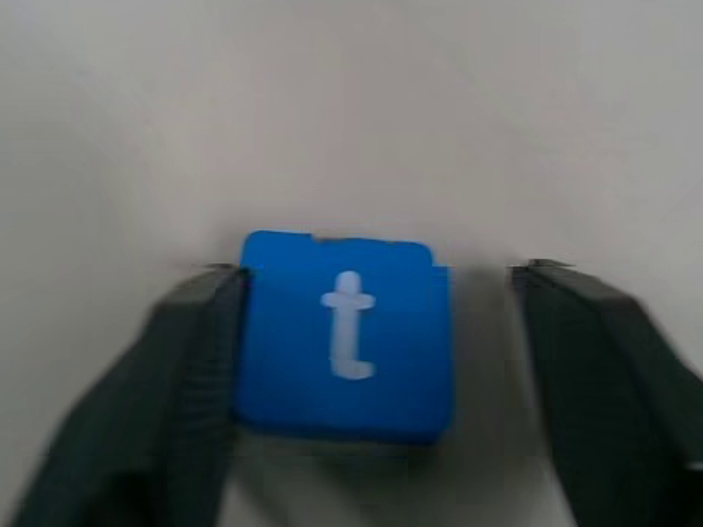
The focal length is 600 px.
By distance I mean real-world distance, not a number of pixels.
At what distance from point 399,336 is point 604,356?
3.2cm

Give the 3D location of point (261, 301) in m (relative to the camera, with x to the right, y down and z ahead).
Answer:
(-0.015, 0.006, 0.097)

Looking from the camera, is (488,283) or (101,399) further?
(488,283)

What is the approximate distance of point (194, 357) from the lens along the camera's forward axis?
0.230 ft

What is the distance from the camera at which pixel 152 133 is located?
0.382 feet

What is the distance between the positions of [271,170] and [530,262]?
50 millimetres

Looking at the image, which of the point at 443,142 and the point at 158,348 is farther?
the point at 443,142

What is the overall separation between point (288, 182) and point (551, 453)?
6.4cm

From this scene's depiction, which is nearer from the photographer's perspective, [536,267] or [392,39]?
[536,267]

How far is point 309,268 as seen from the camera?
0.100m

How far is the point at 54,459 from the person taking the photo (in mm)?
64

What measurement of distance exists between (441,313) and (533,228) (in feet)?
0.092

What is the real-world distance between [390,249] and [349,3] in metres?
0.071

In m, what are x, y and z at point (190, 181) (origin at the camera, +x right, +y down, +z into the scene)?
(-0.030, -0.015, 0.111)

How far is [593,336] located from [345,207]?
0.050 metres

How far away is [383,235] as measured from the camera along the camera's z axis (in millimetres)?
106

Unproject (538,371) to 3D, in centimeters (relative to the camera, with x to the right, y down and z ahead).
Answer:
(2.7, 1.6, 8.8)

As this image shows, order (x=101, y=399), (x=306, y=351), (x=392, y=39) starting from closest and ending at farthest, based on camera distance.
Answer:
(x=101, y=399) → (x=306, y=351) → (x=392, y=39)

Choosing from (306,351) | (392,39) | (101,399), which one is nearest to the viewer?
(101,399)

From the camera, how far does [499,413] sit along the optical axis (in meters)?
0.095

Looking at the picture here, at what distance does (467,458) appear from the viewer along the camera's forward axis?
92 millimetres

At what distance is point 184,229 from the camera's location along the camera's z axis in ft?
0.348

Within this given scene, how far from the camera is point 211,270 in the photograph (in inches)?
3.81
